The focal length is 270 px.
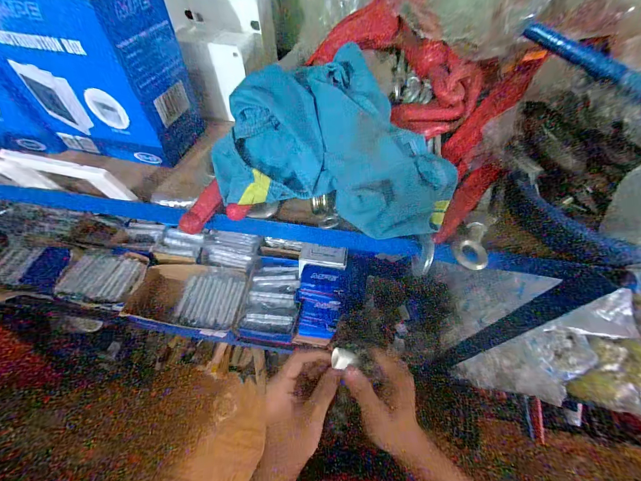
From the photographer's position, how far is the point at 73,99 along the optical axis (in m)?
0.293

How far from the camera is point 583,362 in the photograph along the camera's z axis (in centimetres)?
62.7

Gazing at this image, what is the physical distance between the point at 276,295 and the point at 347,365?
1.618 ft

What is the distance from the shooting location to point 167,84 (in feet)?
1.008

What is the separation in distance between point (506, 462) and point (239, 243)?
79.8cm

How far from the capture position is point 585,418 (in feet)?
2.170

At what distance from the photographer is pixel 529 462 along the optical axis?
0.531m

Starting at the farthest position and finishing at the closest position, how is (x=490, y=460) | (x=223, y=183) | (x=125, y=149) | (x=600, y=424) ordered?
(x=600, y=424) → (x=490, y=460) → (x=125, y=149) → (x=223, y=183)

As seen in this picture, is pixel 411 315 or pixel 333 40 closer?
pixel 333 40

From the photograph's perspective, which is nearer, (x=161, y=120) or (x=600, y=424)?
(x=161, y=120)

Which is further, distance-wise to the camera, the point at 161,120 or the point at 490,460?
the point at 490,460

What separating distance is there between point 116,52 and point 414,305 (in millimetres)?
681

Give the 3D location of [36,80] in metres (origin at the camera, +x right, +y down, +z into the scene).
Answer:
(-0.297, -0.167, 0.283)

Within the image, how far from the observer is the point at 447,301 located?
66.3 centimetres

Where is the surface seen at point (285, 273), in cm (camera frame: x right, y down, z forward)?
(-9.9, 9.5, 76.4)

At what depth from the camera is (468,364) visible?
24.42 inches

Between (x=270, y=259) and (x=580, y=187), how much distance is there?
658mm

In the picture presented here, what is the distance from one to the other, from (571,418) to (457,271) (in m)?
0.480

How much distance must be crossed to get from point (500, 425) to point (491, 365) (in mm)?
117

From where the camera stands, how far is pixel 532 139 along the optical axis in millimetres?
298

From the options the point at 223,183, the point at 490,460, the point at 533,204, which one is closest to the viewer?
the point at 223,183

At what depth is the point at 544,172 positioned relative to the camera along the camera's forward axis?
28.9 cm

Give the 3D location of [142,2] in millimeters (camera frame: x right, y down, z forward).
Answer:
(-170, -227, 258)
